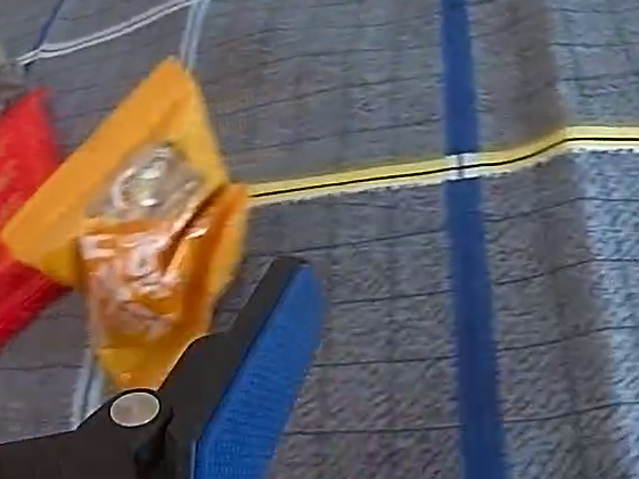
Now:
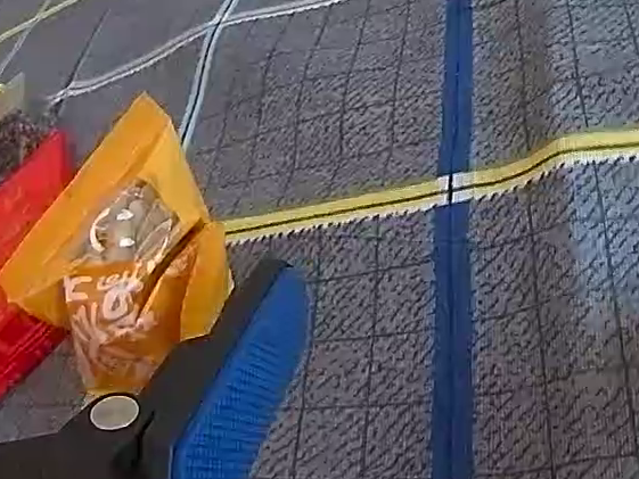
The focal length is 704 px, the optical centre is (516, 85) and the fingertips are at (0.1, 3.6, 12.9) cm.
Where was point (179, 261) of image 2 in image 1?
[202, 222]
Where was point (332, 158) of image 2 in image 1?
[337, 131]
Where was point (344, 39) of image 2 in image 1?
[340, 20]
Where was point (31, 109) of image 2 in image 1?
[10, 68]
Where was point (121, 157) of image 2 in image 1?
[144, 118]
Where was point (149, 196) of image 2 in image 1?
[175, 157]
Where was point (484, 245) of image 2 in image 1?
[497, 217]
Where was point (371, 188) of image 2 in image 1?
[381, 161]
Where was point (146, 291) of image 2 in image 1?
[171, 250]
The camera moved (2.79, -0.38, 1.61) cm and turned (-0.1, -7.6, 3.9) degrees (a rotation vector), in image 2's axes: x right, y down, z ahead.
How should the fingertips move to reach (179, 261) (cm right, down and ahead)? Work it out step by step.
Match in image 1: (202, 222)
Lens distortion: too large to triangulate
Depth by eye ≈ 14.7 cm
Right of the camera ≈ -7.9 cm
Down from the camera ≈ 4.1 cm
Offset = (right, down, depth) - fingertips = (-7.9, 4.1, 14.7) - (0.1, 3.6, 12.9) = (-8.0, 0.5, 1.8) cm
Would closing now pinch that exact spot? no
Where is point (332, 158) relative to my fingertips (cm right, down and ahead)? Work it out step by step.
Match in image 1: (337, 131)
Lens distortion: small
Corrected for the turn = (337, 131) rotated by (0.1, 7.6, -3.9) degrees = (437, 137)
Parallax in x = 437 - 332 = 105 px
Pixels from centre = 437 - 516 = -79 px
Depth = (focal length × move right - pixels from centre × move ahead) / parallax = (704 × 2.79 - (-79) × 1.61) / 105 = (1964.16 - (-127.19)) / 105 = 2091.35 / 105 = 19.9 cm
Right of the camera ≈ -5.4 cm
Down from the camera ≈ 2.1 cm
Offset = (right, down, depth) - fingertips = (-5.4, 2.1, 19.9) - (0.1, 3.6, 12.9) = (-5.5, -1.5, 7.0) cm
Would closing now pinch that exact spot? no
